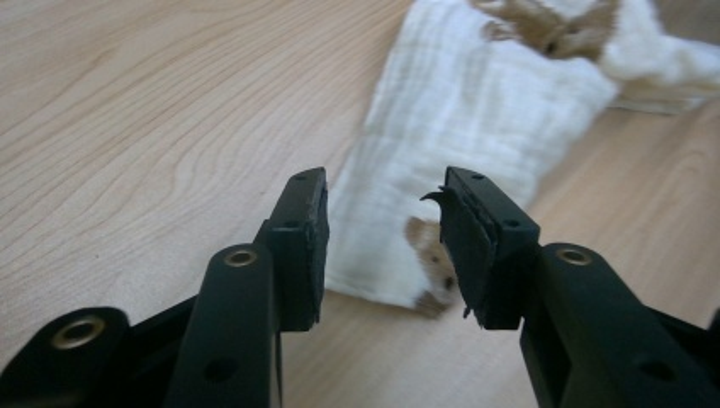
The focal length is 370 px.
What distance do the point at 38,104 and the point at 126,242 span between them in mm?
77

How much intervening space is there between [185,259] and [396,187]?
0.278ft

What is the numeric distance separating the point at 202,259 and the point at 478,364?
11.3 centimetres

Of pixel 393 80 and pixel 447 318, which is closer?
pixel 447 318

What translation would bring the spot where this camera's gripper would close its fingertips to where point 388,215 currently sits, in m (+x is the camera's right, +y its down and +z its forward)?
(0.000, 0.002, 0.018)

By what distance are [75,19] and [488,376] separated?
24.5 centimetres

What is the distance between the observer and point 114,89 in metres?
0.165

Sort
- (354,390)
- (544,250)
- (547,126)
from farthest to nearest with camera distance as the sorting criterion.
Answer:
1. (547,126)
2. (354,390)
3. (544,250)

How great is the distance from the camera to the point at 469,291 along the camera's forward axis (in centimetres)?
8.2

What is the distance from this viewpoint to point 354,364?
135mm

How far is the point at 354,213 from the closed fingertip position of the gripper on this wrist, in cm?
3.3

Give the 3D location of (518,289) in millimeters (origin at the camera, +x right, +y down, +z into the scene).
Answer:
(32, 17, 73)

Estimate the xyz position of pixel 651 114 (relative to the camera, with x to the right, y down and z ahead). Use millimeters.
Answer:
(163, -50, 205)

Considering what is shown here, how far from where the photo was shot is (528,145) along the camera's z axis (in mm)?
161

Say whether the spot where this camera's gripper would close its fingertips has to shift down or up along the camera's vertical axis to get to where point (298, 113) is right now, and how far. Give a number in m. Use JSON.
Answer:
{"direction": "up", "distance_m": 0.045}

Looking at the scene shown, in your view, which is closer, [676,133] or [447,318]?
[447,318]

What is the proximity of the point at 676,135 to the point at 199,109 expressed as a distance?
0.250m

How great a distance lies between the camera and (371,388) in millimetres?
132

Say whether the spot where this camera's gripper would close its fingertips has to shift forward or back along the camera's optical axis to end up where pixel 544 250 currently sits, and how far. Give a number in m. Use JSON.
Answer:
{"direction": "back", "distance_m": 0.042}

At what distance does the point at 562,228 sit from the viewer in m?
0.168

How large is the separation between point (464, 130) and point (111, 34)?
174 millimetres

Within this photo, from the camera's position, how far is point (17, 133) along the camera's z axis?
0.497ft

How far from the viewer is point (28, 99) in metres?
0.158

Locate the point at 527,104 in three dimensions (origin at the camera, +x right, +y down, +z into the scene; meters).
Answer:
(0.073, -0.044, 0.161)

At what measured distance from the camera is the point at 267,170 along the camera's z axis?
6.29 inches

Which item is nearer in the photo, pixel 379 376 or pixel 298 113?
pixel 379 376

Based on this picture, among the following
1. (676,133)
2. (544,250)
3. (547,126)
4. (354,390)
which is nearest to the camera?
(544,250)
